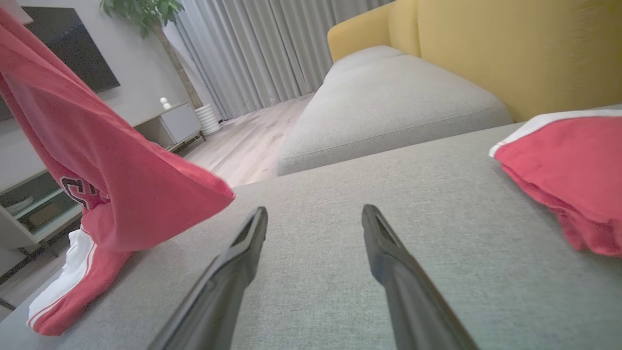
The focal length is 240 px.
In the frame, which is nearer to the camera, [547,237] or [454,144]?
[547,237]

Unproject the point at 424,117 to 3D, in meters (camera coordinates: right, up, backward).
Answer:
(0.246, 0.168, -0.518)

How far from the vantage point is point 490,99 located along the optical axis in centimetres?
50.3

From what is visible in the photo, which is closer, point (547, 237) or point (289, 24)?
point (547, 237)

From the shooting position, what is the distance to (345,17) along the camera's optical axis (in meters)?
2.922

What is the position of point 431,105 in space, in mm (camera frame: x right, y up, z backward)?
(269, 201, -535)

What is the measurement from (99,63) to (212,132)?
128.3 cm

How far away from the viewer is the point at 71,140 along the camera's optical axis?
0.182 m

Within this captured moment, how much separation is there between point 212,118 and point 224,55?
0.990 m

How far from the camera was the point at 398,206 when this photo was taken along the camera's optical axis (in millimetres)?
235

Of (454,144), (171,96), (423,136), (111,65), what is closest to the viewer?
(454,144)

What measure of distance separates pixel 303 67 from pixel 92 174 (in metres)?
3.542

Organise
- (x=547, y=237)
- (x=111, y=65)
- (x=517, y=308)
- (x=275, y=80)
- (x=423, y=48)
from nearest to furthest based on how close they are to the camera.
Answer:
(x=517, y=308)
(x=547, y=237)
(x=423, y=48)
(x=111, y=65)
(x=275, y=80)

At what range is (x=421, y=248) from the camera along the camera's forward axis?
0.187 metres

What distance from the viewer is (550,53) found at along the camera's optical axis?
39.6 centimetres

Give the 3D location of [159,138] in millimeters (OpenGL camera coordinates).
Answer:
(-1584, 581, -2471)

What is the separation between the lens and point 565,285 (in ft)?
0.439

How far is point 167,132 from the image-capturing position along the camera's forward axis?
243.6 cm

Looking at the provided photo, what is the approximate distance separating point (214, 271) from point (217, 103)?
13.715 feet

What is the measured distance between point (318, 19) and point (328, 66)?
1.833 ft

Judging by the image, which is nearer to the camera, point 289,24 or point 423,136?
point 423,136

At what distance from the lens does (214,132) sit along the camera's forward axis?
322.1cm

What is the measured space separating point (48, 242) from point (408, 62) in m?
2.616
